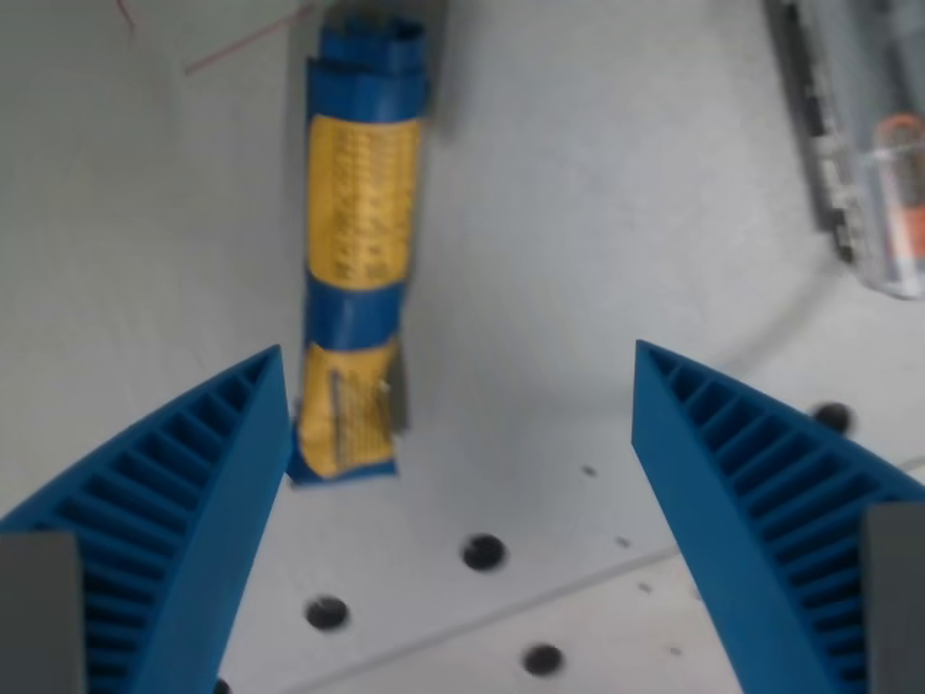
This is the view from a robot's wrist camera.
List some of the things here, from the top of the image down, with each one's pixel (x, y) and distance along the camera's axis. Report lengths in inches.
clear plastic case: [869, 55], 10.2 in
blue and yellow packet: [367, 83], 9.4 in

